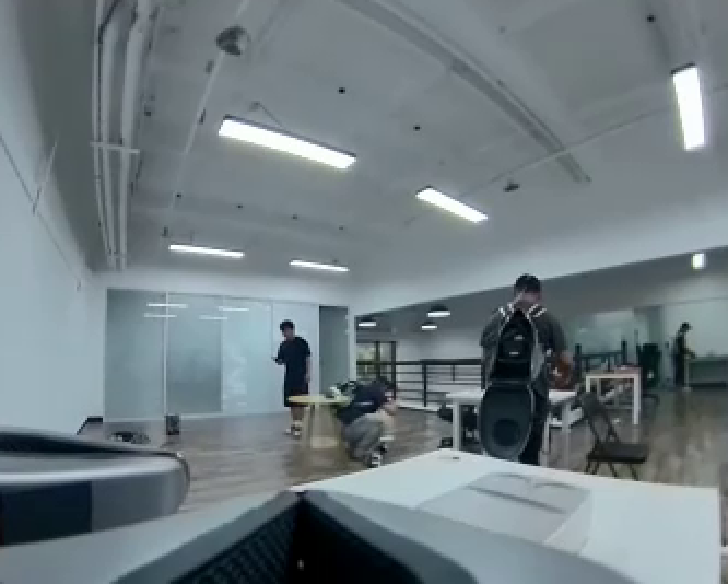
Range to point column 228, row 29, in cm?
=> 155.7 cm
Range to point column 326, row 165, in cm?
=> 438.1 cm
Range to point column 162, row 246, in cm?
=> 528.1 cm
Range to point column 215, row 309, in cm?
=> 567.6 cm
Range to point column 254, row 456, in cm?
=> 331.6 cm
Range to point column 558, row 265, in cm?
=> 466.4 cm
